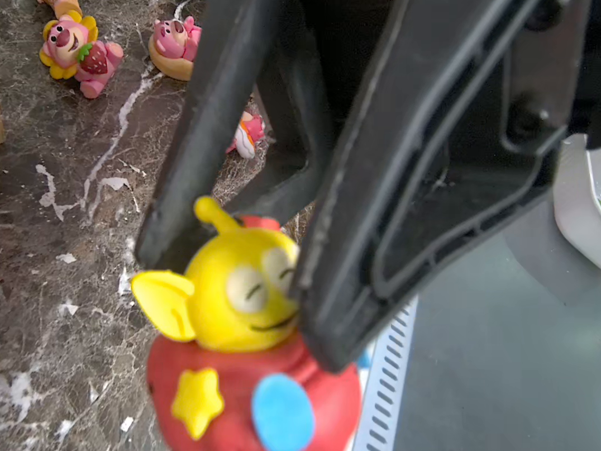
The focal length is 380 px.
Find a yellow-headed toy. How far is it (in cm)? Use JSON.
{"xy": [223, 305], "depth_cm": 6.2}
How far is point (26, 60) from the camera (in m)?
0.323
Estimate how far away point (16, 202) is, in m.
0.276
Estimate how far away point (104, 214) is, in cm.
30.2
